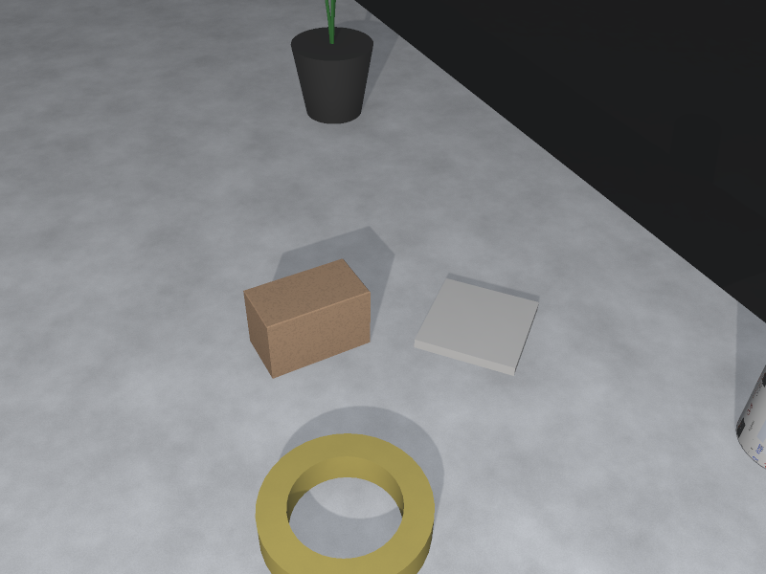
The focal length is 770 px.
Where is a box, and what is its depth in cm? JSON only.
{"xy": [307, 317], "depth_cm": 58.7}
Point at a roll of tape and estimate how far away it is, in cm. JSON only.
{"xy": [339, 464], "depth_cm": 53.0}
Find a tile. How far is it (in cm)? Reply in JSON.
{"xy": [478, 326], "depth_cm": 64.6}
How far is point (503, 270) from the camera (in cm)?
71.8
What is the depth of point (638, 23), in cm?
299.9
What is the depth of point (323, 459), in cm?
52.2
